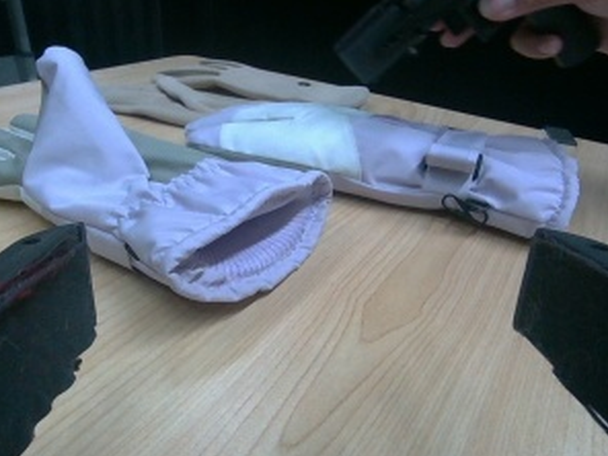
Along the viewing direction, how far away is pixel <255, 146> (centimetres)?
28.5 centimetres

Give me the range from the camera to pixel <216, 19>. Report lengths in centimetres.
72.3 centimetres

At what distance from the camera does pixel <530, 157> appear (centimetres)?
26.2 centimetres

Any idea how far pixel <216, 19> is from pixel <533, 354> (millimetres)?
706 millimetres

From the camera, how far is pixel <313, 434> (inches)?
5.7 inches

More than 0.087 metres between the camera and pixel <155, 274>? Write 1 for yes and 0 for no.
1

